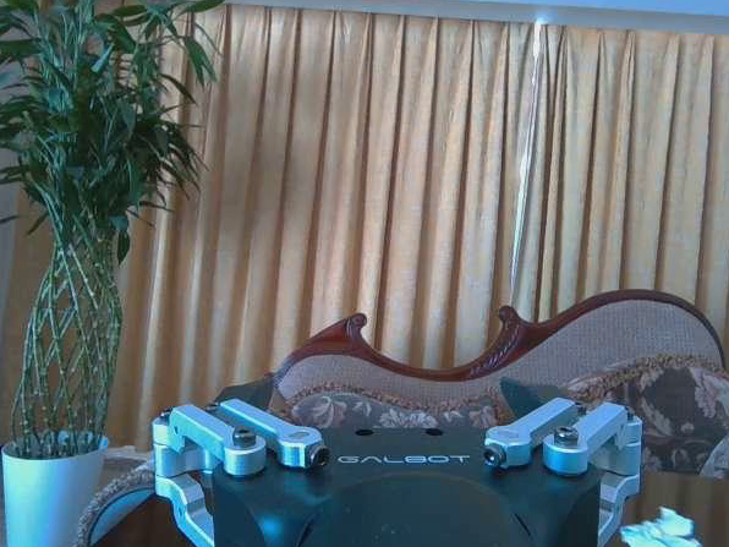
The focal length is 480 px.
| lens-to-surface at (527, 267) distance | 231 centimeters |
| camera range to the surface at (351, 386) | 161 centimeters |
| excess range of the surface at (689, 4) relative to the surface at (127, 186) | 30 centimeters |
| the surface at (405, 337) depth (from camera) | 232 centimeters |
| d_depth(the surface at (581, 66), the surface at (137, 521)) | 195 centimeters |
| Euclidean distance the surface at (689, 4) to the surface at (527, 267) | 129 centimeters |
